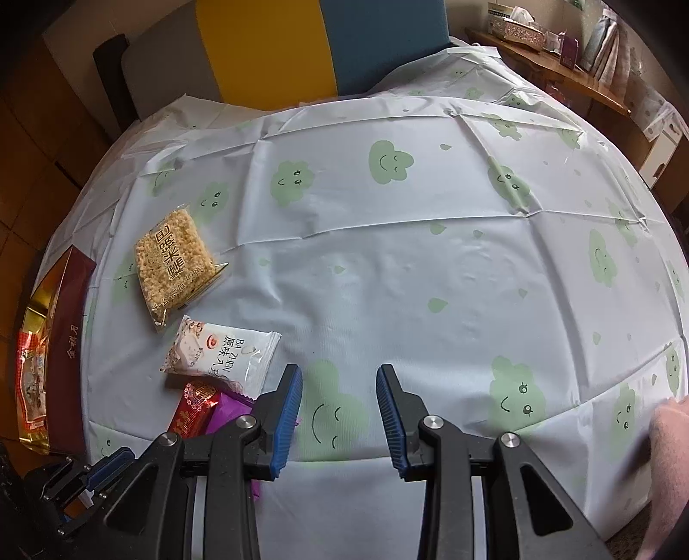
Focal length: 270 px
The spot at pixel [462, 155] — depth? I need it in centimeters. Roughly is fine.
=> about 22 centimeters
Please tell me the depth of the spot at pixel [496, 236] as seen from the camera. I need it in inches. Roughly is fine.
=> about 7 inches
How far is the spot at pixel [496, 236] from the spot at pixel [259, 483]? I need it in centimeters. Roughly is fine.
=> about 25 centimeters
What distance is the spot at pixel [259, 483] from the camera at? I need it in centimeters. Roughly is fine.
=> about 14 centimeters
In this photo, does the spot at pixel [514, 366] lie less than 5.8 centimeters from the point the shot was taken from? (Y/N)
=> N
